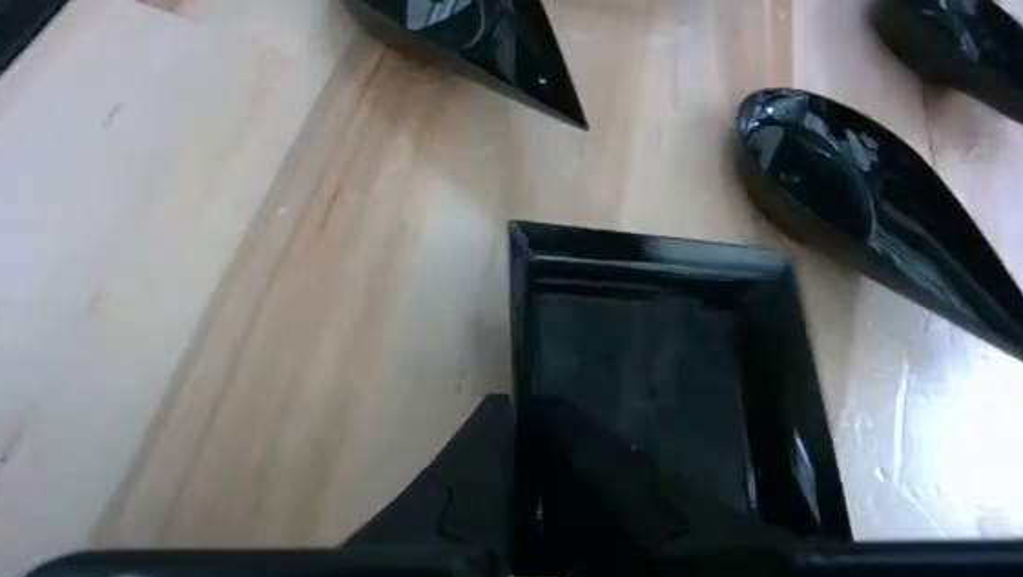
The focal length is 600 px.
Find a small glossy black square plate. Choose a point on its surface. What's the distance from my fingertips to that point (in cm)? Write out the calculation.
Where the fingertips would meet: at (539, 430), depth ≈ 10.9 cm
Small glossy black square plate: at (657, 322), depth ≈ 11.3 cm
Forward = object depth - fingertip depth = 11.3 - 10.9 = 0.4 cm
Right of the fingertips ≈ 2.3 cm
Down from the fingertips ≈ -2.0 cm
Total distance = √(forward² + right² + down²) = √(0.4² + 2.3² + (-2.0)²) = 3.1 cm
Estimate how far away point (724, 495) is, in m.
0.101
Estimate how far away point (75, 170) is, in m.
0.119
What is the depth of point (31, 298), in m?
0.107
